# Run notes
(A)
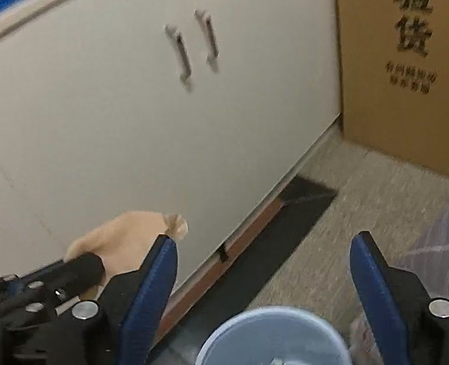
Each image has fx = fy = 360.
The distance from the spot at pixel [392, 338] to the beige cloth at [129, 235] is 14.7 cm.
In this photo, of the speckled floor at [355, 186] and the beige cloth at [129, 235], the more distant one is the speckled floor.
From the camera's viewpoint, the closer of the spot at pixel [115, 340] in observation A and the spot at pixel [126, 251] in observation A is the spot at pixel [115, 340] in observation A.
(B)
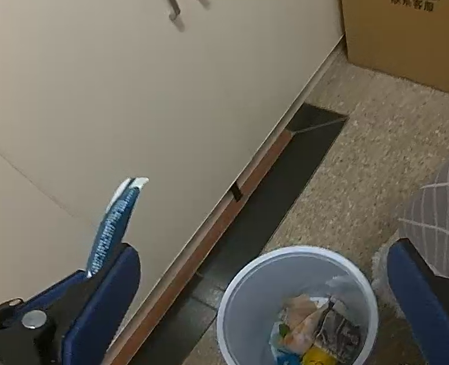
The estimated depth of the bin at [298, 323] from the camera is 69.6 cm.
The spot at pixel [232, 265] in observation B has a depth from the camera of 87.8 cm.
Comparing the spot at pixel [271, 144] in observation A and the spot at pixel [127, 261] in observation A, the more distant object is the spot at pixel [271, 144] in observation A.
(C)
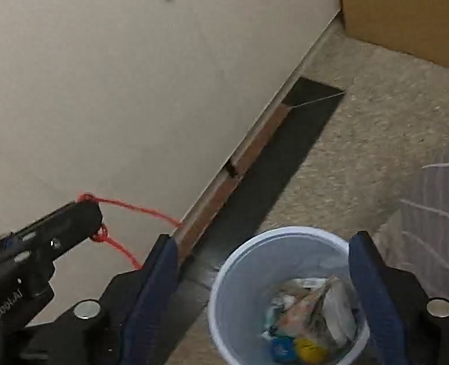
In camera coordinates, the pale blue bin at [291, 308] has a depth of 67.2 cm.
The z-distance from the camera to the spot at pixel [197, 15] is 59.3 cm.
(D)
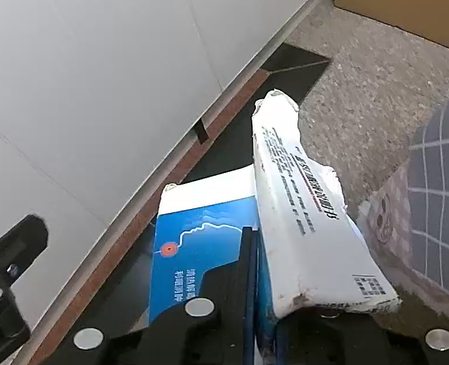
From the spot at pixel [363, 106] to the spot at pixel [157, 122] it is 46.6 cm.
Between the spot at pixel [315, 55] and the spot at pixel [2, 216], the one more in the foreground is the spot at pixel [2, 216].
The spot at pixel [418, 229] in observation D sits 28.6 cm from the camera.
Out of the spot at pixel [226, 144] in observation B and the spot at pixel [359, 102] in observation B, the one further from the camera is the spot at pixel [359, 102] in observation B.
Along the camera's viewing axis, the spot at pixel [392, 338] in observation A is 7.4 cm out.
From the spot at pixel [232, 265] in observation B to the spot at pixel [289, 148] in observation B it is 36.4 cm.
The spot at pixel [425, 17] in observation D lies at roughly 77.2 cm from the camera.
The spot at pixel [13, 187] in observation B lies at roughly 46.0 cm from the camera.
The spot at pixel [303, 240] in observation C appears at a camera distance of 55.3 cm.
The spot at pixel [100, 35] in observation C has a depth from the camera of 47.2 cm.
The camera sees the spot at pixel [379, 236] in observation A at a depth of 89.9 cm.
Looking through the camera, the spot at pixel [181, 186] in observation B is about 75.6 cm away.
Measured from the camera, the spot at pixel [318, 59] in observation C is 102.8 cm away.
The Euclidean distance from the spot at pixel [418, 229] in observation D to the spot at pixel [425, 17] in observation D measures 77.4 cm.
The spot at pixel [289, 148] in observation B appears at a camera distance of 99.6 cm.
